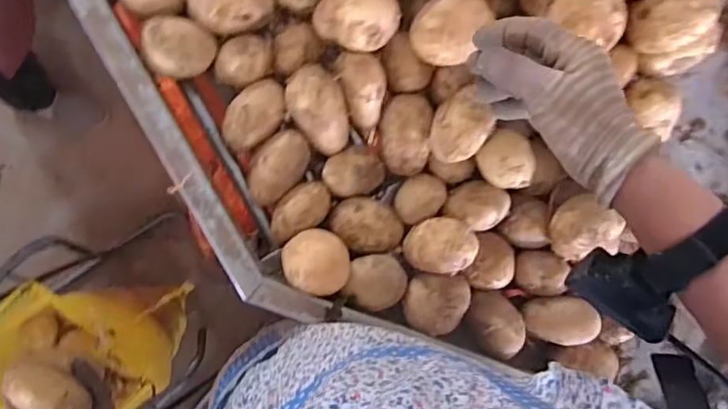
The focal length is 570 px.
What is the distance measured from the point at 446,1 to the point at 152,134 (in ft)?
0.94

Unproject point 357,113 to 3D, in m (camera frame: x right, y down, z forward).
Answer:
(-0.008, -0.084, 0.553)

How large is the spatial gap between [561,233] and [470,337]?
0.451 ft

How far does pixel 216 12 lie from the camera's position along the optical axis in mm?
528

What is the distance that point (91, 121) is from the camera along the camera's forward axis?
53.72 inches

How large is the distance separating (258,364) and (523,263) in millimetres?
280

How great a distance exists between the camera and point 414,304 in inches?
21.99

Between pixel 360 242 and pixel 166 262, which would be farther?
pixel 166 262

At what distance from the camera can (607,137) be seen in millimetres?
378

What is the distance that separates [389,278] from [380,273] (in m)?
0.01

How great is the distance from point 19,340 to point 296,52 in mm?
668

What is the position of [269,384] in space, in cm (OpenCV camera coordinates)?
(-8.4, 15.8, 47.7)

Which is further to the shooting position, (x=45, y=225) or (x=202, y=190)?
(x=45, y=225)

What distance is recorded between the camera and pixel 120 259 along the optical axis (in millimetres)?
1380

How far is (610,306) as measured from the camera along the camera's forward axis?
1.324 feet

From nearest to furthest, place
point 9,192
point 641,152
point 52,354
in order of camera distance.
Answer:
point 641,152 < point 52,354 < point 9,192

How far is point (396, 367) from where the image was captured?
0.41 m

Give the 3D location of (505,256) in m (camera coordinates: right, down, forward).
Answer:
(0.137, 0.053, 0.570)

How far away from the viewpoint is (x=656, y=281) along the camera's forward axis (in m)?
0.39

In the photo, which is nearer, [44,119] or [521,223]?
[521,223]

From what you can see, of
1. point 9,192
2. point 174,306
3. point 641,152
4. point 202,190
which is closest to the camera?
point 641,152

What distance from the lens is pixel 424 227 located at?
0.53 metres

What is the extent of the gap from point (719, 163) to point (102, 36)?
0.65m
